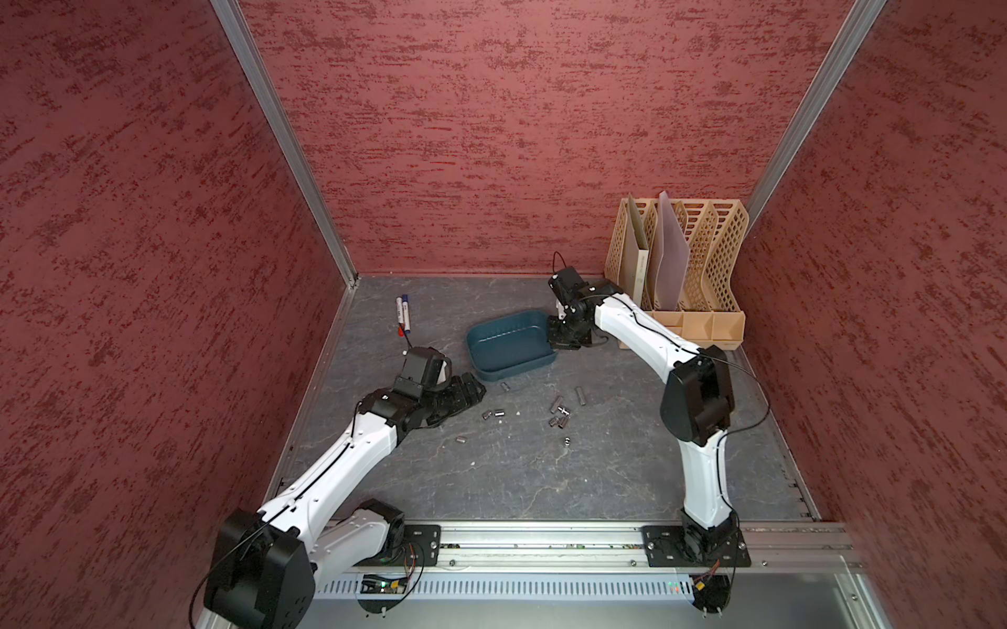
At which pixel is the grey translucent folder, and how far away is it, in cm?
(670, 267), 105.0 cm
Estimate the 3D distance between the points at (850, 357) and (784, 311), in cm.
21.4
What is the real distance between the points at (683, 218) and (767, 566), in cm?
80.2
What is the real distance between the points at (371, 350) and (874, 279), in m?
1.140
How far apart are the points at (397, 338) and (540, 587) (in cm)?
68.8
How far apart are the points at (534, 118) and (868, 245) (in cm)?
72.4
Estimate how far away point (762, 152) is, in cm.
94.8
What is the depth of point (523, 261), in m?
1.228
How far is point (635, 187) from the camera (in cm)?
102.1
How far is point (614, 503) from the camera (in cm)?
81.1
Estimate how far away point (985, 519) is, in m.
0.546
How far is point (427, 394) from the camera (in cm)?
67.3
